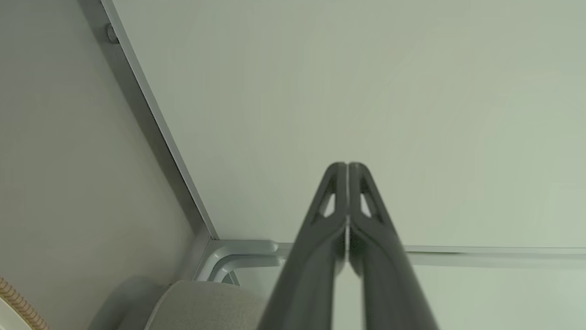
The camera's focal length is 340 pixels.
Give me the range from the camera to point (115, 322). A rough figure will do. 0.72 meters
Does point (123, 196) lie beyond 1 meter of the camera? (yes/no) No
What's the distance to point (132, 94) from the camera position? A rough figure will do. 0.77 meters
Of point (281, 25) and point (274, 171), which lies nearer to the camera? Point (281, 25)
